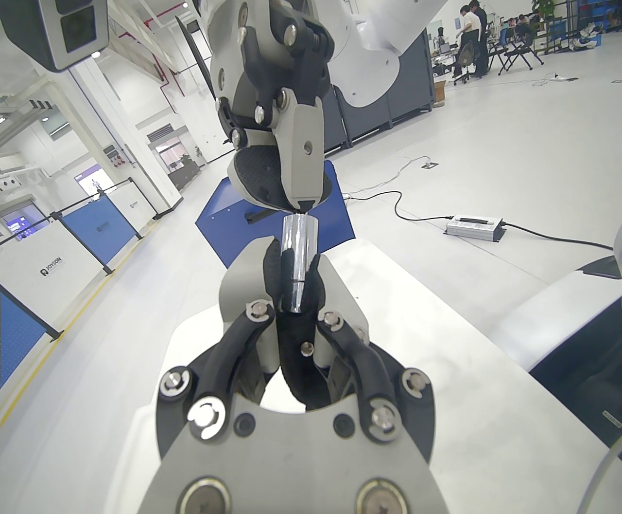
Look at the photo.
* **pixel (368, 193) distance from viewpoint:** 2.35 metres
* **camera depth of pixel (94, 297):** 3.13 metres
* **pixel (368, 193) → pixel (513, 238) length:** 1.36 metres
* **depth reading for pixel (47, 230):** 2.96 metres
